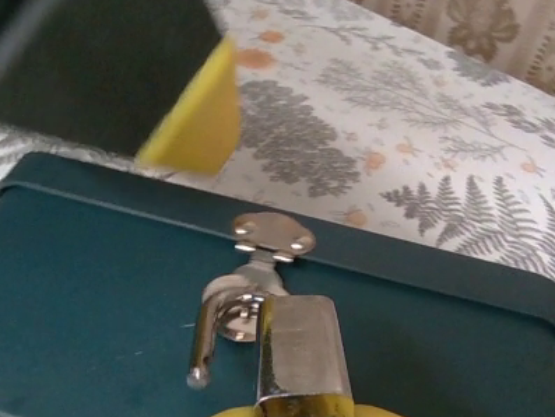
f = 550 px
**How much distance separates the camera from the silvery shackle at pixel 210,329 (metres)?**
Its depth is about 0.119 metres.

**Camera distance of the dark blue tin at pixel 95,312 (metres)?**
Depth: 0.137 metres.

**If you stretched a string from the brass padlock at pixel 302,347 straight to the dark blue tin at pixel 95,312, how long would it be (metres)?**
I get 0.072 metres.

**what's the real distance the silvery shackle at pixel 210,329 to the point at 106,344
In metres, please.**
It's about 0.030 metres.

